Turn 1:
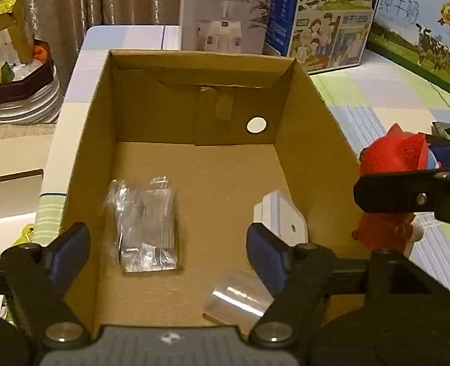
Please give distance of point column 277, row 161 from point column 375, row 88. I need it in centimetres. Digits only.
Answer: 32.2
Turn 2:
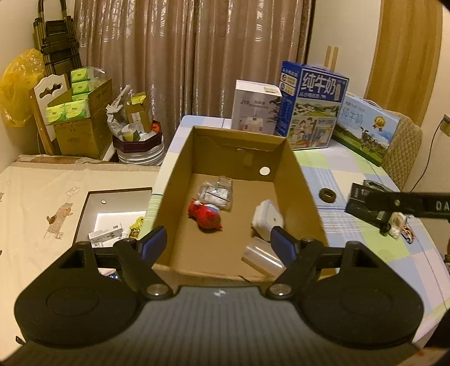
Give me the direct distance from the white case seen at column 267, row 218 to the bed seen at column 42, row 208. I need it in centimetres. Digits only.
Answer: 93.8
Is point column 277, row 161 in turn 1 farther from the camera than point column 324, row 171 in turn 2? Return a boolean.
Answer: false
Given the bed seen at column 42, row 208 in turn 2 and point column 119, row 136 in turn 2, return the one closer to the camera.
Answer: bed seen at column 42, row 208 in turn 2
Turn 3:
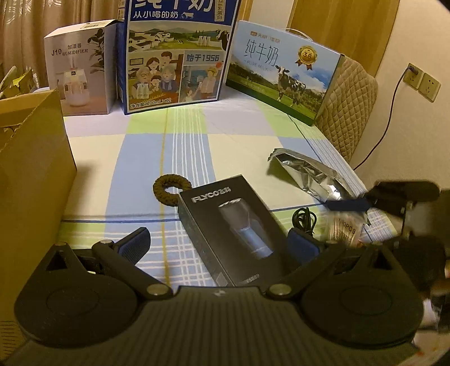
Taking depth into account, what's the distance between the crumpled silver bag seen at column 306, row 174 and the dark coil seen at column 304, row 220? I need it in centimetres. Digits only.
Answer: 6.9
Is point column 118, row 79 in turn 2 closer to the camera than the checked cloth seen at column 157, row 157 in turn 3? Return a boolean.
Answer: false
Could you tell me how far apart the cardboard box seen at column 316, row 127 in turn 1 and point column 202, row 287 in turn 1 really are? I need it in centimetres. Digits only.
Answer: 18.8
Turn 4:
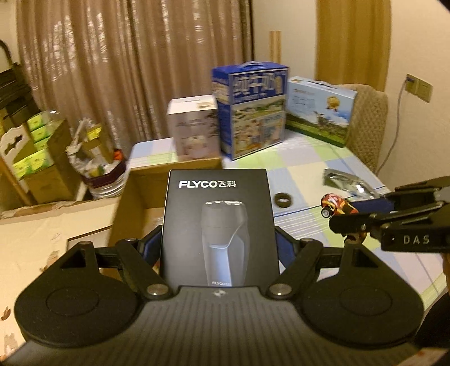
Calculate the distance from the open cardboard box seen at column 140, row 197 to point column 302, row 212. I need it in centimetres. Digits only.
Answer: 39.7
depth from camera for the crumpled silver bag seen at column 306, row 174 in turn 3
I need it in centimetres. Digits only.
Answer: 29.2
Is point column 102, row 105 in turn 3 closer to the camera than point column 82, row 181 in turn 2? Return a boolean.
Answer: true
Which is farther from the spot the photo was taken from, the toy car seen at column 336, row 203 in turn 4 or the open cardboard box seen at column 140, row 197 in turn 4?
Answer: open cardboard box
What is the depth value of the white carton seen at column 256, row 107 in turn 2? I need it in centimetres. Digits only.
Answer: 57.4
